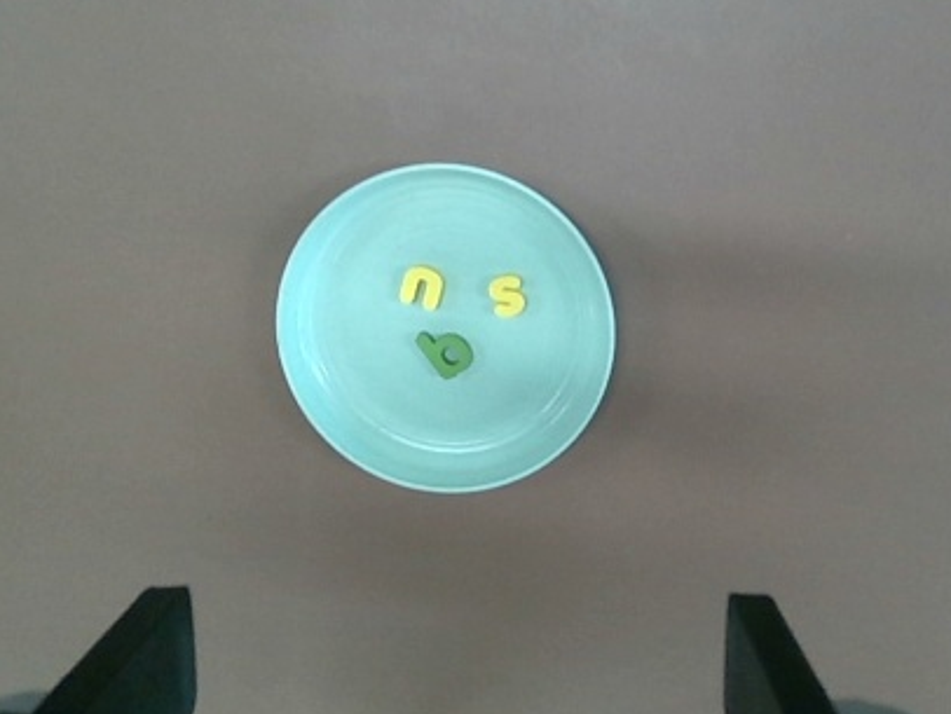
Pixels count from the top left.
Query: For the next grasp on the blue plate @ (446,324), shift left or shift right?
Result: Left.
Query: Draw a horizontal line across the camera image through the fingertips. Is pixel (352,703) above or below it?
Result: Below.
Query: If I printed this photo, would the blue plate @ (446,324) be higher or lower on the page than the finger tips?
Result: Higher.
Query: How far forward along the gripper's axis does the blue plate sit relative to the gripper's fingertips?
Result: About 15.2in.
